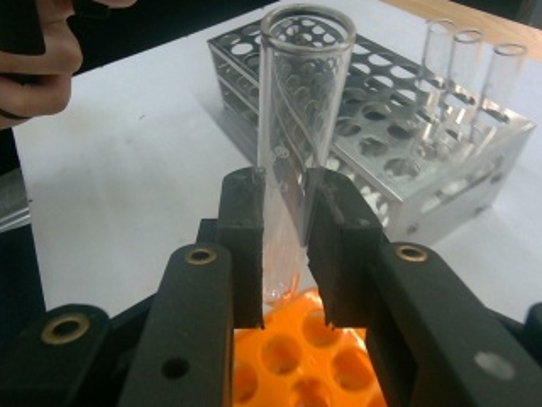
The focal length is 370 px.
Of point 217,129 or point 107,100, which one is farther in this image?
point 107,100

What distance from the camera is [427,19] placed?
0.495m

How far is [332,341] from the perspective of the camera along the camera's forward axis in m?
0.169

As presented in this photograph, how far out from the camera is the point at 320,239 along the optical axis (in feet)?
0.294

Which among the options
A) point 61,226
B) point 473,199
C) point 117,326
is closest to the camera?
point 117,326

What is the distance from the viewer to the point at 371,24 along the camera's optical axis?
0.475 meters

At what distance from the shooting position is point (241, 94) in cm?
32.3

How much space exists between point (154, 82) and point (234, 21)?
0.178 meters

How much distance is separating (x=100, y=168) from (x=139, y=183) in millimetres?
51

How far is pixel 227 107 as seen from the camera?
0.376 meters

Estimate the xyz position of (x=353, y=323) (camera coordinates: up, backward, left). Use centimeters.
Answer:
(-2.7, -8.5, -1.9)

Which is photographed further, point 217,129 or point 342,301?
point 217,129

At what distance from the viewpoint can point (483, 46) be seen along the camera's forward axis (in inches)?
16.35

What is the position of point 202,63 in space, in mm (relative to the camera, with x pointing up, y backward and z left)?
(174, -454, 86)

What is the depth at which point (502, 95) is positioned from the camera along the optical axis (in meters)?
0.210

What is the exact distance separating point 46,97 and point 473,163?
0.780 ft

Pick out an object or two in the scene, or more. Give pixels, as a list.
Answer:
- clear glass tube [297, 128]

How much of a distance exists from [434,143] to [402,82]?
64mm
